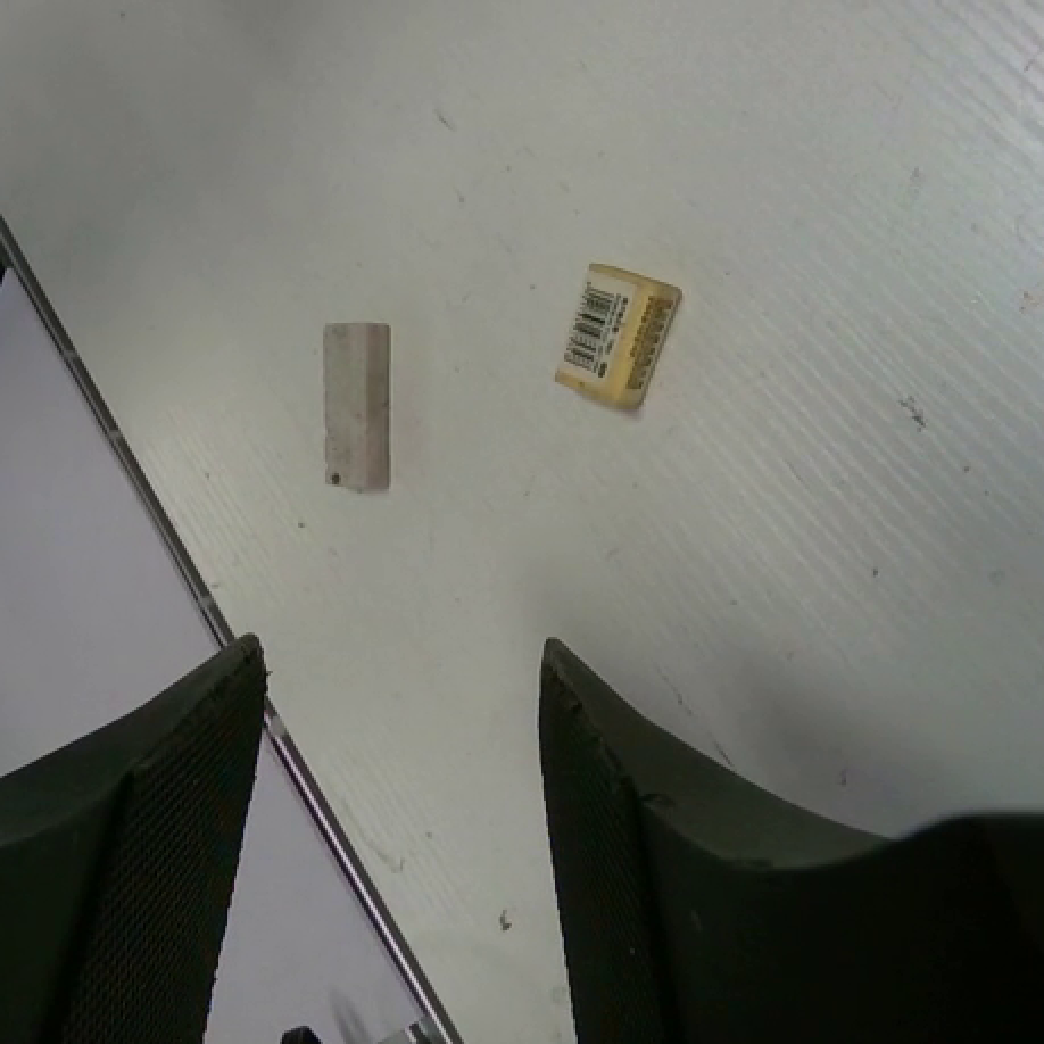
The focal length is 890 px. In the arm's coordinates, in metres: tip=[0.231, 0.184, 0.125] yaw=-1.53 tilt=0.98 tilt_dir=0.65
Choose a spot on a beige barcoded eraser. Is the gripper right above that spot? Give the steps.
Beige barcoded eraser: at (626, 308)
Where the gripper would land: (693, 578)
Gap right in the picture ≈ -0.014 m
Gap up in the picture ≈ 0.069 m
Picture right, in the arm's axes = (cos(yaw), sin(yaw)) = (cos(-1.53), sin(-1.53)) = (0.041, -0.999)
Picture up, in the arm's axes = (-sin(yaw), cos(yaw)) = (0.999, 0.041)
Move = gap right × picture right + gap up × picture up = -0.014 × (0.041, -0.999) + 0.069 × (0.999, 0.041) = (0.068, 0.017) m
Target = tip + move = (0.231, 0.184) + (0.068, 0.017) = (0.299, 0.201) m
Length of the move = √(0.068² + 0.017²) = 0.070 m
Lined up (within 0.02 m)? 0.070 ≥ 0.02, so no
